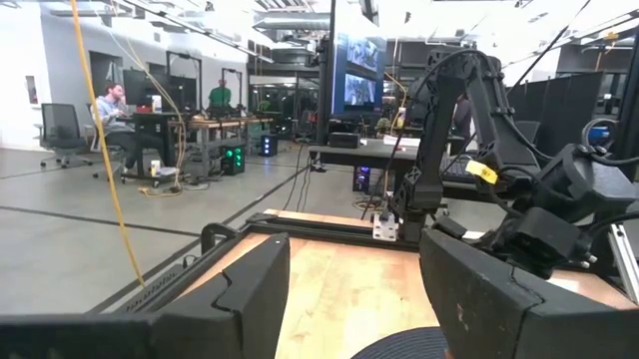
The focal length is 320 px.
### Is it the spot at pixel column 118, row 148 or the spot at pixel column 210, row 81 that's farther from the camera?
spot at pixel column 210, row 81

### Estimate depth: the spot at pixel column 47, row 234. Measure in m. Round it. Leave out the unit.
2.6

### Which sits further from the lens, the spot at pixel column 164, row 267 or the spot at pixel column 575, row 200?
spot at pixel column 164, row 267

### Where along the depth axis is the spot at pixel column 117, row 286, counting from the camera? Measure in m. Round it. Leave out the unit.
2.0

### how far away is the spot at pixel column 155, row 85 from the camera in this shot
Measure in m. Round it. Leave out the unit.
4.2

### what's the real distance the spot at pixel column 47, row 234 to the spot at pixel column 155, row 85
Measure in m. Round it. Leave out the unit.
2.3

